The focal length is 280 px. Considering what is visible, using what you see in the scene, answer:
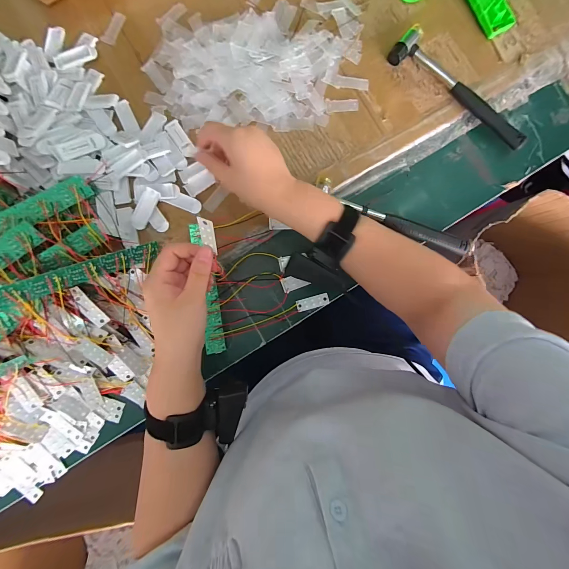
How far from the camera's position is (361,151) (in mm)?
408

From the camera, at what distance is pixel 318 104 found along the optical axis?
40.1 cm

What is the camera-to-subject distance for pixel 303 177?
1.333 feet

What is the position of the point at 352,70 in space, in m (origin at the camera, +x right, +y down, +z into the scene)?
(0.103, -0.325, 0.410)

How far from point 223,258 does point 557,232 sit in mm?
950

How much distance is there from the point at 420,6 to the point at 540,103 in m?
0.239

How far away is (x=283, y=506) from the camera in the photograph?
219 millimetres

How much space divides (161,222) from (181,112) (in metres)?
0.161

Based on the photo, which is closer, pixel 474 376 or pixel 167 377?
pixel 474 376

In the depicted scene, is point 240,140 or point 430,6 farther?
point 430,6

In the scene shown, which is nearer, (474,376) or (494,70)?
(474,376)

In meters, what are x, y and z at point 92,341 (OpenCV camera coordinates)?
(-0.229, 0.067, 0.345)

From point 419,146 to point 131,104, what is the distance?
42.6 centimetres

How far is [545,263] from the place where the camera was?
87.2 cm

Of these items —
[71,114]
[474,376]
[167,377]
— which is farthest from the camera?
[71,114]

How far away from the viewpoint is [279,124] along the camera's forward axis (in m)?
0.398

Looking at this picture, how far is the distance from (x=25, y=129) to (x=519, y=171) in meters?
0.702

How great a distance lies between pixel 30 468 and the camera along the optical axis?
0.379 meters

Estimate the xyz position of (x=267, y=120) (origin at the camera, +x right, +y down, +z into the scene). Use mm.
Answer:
(-25, -238, 396)

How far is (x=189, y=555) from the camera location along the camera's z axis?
24.3cm

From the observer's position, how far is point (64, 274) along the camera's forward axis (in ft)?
1.041

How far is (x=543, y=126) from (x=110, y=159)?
64.2cm

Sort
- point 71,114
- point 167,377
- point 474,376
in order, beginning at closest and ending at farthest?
point 474,376 < point 167,377 < point 71,114
